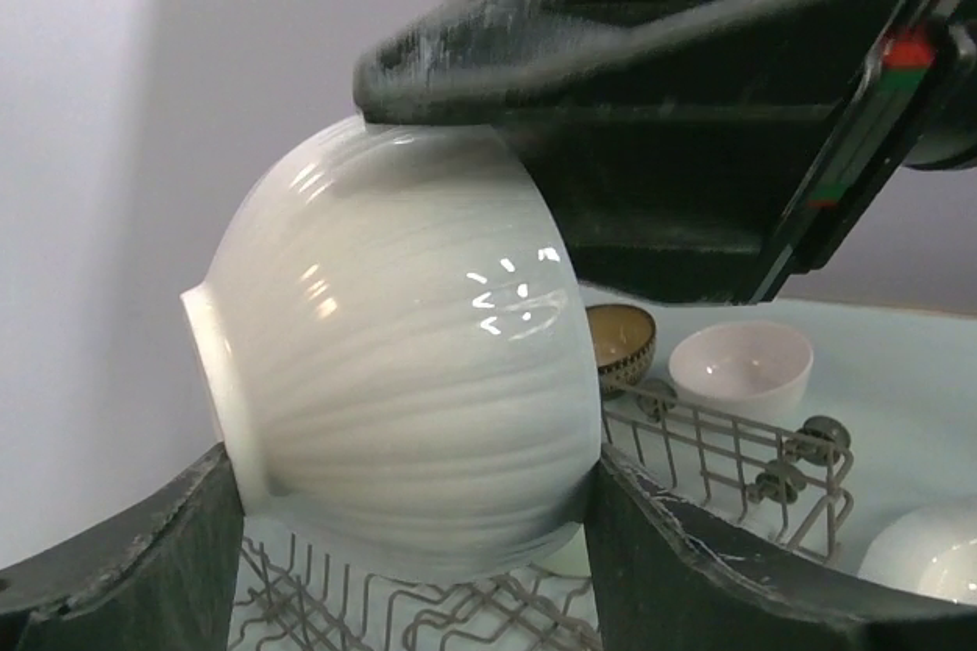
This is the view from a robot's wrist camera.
the white bowl at (387, 313) span across (centimetres): 7.2
range the brown bowl at (621, 323) to the white bowl at (387, 313) (centimetres): 58.4
distant one of the white bowl at (387, 313), the brown bowl at (621, 323): brown bowl
